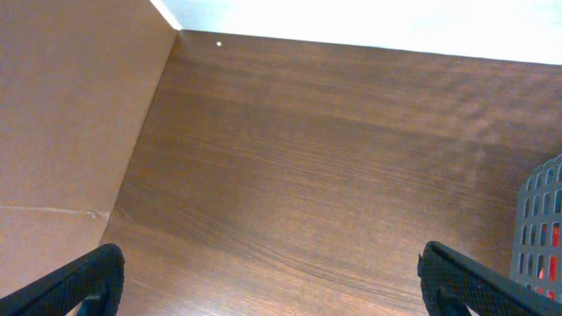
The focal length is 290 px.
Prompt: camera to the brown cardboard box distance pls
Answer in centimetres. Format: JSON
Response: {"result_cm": 45}

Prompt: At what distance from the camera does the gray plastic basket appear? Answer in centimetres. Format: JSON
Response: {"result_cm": 33}

